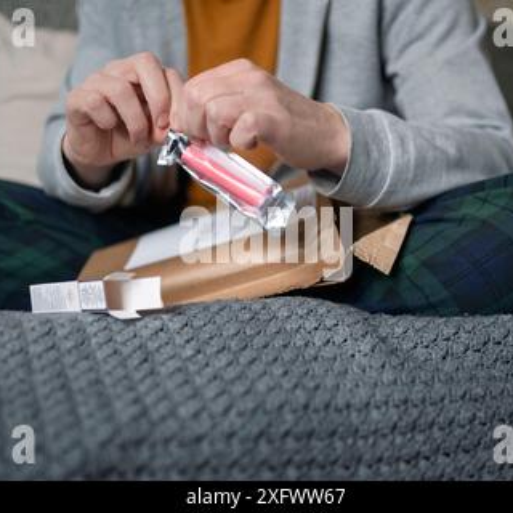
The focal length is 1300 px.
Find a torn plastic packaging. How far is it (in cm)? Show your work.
Position in the image: (231, 180)
Edges: (167, 140), (289, 215)
Apparent size = sqrt((289 - 167)**2 + (215 - 140)**2) = 143 px
Real size ~ 10.8 cm
Depth = focal length * real size / apparent size = 1300 * 10.8 / 143 = 98.2 cm
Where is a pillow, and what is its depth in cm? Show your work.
Position in the image: (18, 98)
Edges: (2, 178), (37, 28)
Apparent size = sqrt((37 - 2)**2 + (178 - 28)**2) = 154 px
Real size ~ 18.9 cm
Depth = focal length * real size / apparent size = 1300 * 18.9 / 154 = 159.5 cm
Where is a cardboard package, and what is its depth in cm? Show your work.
Position in the image: (255, 265)
Edges: (79, 278), (403, 239)
Apparent size = sqrt((403 - 79)**2 + (278 - 239)**2) = 326 px
Real size ~ 26.1 cm
Depth = focal length * real size / apparent size = 1300 * 26.1 / 326 = 104.1 cm
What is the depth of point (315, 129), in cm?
101.7
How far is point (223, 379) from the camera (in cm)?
88.0
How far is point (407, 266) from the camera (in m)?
1.038
